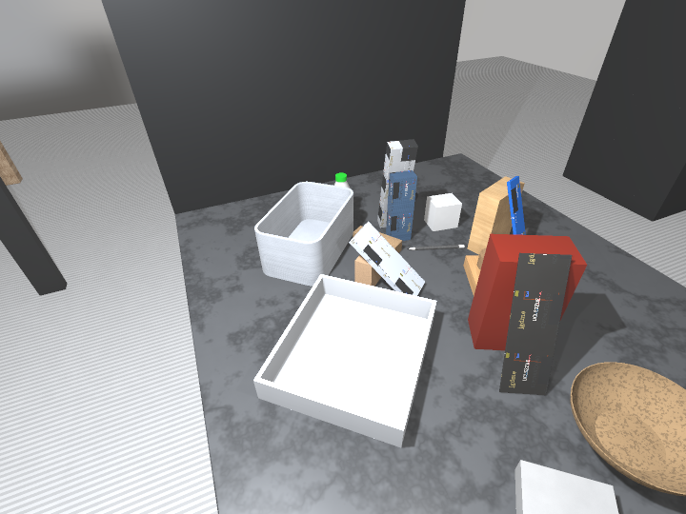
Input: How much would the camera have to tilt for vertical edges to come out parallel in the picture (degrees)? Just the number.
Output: 38
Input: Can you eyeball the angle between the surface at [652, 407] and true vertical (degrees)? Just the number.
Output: 51
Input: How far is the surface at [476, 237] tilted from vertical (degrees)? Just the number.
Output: 0
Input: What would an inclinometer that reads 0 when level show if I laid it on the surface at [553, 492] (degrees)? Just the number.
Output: 0
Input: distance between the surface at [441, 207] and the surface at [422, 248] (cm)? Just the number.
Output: 12.4
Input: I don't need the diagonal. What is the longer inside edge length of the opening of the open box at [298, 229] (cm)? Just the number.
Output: 24.5
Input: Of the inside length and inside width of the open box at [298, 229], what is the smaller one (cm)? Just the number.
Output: 14.9
